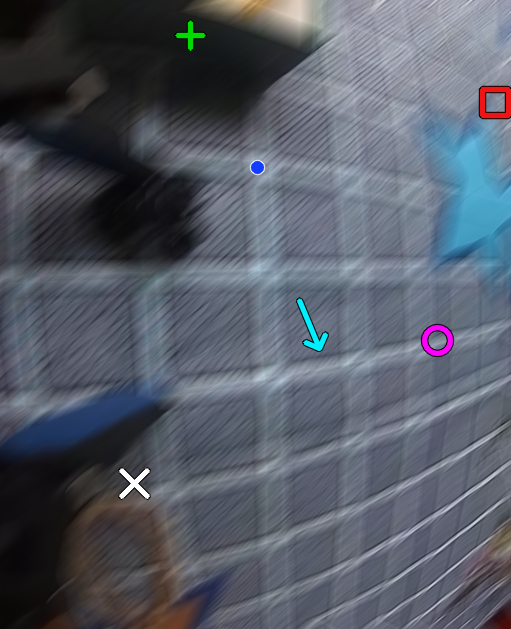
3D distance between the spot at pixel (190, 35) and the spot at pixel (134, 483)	0.15 meters
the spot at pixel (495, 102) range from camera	0.23 meters
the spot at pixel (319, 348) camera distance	0.16 meters
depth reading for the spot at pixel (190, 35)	0.10 meters
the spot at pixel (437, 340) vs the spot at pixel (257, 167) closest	the spot at pixel (257, 167)
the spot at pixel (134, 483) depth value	0.13 meters
